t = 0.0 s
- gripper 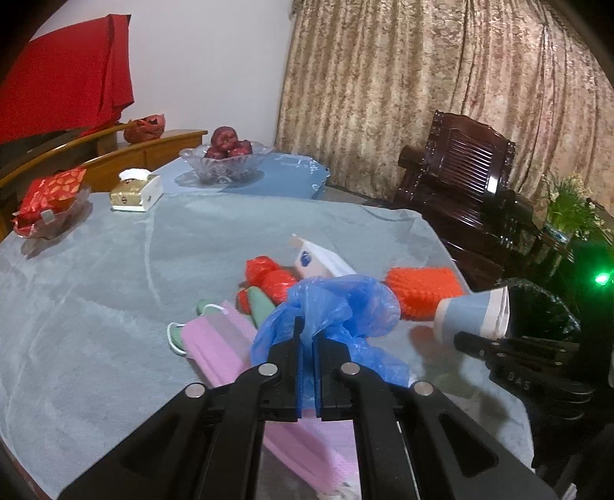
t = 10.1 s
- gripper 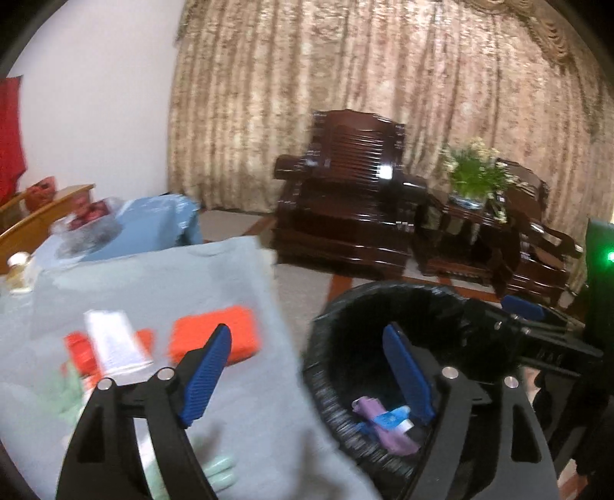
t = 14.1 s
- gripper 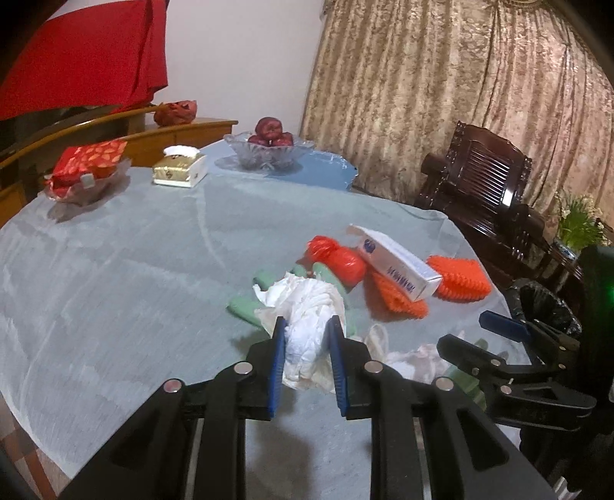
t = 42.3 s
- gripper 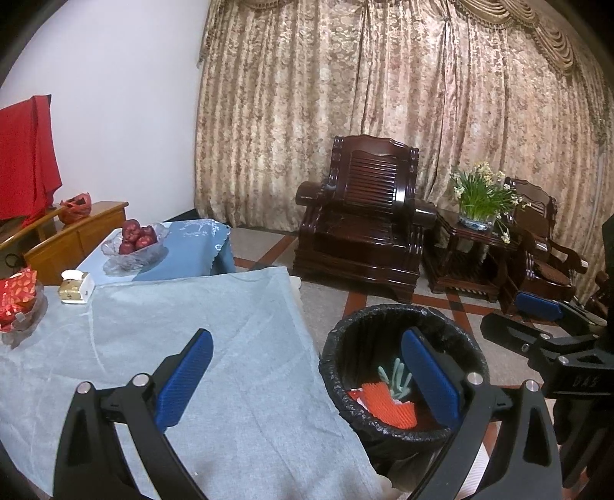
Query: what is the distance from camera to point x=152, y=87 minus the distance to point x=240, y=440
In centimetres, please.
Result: ~106.1 centimeters
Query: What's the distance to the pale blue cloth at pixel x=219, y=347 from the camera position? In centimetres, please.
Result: ~41.0 centimeters
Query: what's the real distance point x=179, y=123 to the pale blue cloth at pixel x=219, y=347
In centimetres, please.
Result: ~239.4 centimeters
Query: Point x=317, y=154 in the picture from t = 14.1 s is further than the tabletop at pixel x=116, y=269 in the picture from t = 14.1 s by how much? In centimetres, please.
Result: ~67.9 centimeters
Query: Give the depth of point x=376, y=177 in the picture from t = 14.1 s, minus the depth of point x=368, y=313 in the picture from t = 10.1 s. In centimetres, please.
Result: 172.5 centimeters
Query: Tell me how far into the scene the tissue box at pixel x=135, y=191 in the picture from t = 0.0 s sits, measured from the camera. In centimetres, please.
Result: ~38.7 centimeters
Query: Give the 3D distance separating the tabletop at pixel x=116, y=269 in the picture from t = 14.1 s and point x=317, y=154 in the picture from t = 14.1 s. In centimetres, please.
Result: ~86.8 centimeters
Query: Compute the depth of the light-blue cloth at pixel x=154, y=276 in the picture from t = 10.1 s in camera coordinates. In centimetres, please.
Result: ~36.9 centimeters
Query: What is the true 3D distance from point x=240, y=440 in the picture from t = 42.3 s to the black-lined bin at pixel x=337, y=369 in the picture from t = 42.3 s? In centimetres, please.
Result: ~19.3 centimeters
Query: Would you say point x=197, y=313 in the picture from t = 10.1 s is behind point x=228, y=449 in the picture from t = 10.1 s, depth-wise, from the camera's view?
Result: yep
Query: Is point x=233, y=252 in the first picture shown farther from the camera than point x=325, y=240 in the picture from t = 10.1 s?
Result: nope
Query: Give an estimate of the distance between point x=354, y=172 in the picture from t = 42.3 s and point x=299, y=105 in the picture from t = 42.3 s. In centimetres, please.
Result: ~83.5 centimeters
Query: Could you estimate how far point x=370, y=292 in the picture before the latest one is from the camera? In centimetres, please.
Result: ~28.2 centimeters
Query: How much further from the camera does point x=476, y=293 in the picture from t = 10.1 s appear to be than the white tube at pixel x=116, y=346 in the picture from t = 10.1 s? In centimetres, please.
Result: ~109.3 centimeters
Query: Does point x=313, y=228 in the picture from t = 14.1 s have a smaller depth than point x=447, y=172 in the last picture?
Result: yep
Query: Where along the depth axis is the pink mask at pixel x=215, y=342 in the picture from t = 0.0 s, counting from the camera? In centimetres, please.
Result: ~16.5 centimeters
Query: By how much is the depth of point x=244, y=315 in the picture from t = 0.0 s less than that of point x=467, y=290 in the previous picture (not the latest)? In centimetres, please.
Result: 5.5 centimeters
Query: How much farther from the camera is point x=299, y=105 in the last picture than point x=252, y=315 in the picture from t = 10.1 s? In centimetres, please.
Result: 148.9 centimeters
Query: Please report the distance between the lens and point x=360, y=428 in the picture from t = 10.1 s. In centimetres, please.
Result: ~17.5 centimeters
